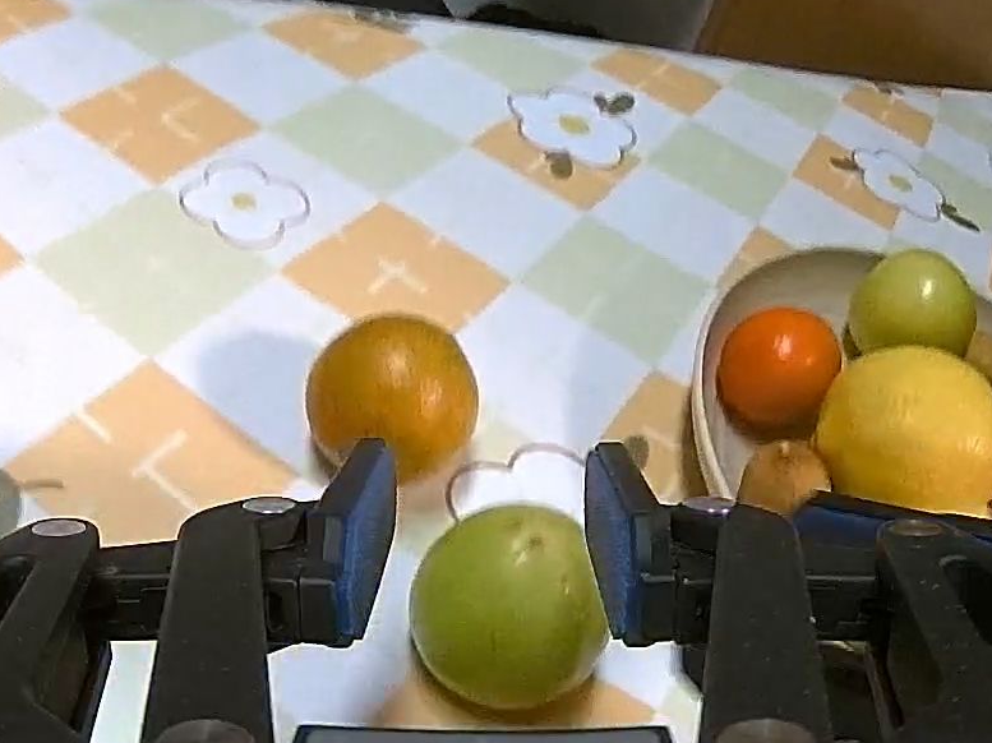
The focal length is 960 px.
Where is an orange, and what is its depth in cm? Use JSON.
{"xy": [392, 396], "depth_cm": 22.8}
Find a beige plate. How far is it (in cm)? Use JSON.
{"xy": [710, 382], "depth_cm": 28.6}
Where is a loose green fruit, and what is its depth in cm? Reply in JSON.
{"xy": [507, 607], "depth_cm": 18.8}
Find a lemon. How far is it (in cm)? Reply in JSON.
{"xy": [914, 427], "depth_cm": 24.6}
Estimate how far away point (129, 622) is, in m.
0.095
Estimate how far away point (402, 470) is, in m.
0.232
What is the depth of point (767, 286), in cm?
32.4
